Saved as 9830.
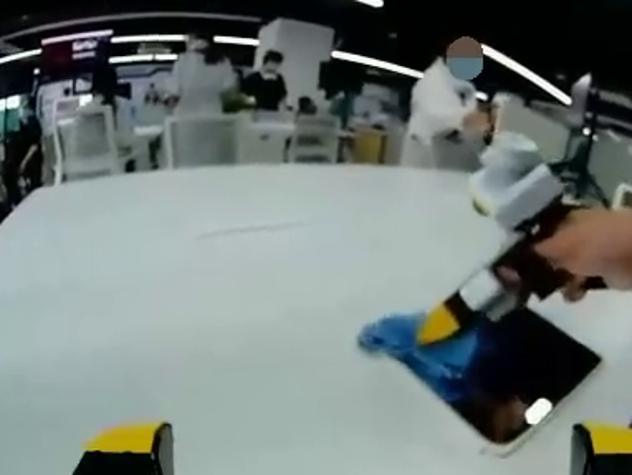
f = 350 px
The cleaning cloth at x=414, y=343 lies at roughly 29.9 cm from the camera.
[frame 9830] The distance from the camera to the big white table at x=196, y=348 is 31.1 cm.
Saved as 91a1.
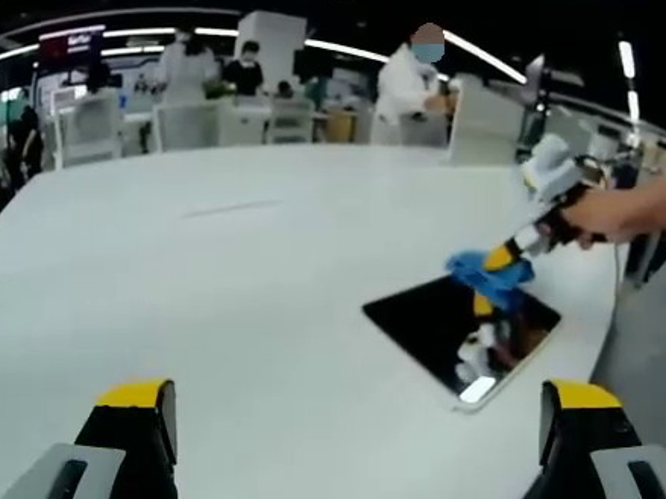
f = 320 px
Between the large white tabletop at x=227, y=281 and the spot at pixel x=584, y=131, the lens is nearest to the large white tabletop at x=227, y=281.
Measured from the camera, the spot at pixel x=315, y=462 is 18.7 cm away.
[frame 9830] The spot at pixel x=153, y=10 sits 400.8 cm from the camera.
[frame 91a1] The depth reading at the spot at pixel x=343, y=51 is 462.8 cm.
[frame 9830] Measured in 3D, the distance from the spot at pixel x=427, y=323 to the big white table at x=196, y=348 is 21.8 cm.
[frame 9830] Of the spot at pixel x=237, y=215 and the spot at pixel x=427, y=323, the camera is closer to the spot at pixel x=427, y=323.
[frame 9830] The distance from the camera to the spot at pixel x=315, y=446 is 21.9 cm.
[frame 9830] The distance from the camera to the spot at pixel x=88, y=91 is 222.7 cm.
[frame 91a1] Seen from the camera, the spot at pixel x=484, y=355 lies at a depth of 28.9 cm.
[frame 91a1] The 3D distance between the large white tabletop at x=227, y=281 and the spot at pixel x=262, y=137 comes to 303.6 cm.
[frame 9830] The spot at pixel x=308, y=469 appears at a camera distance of 19.9 cm.
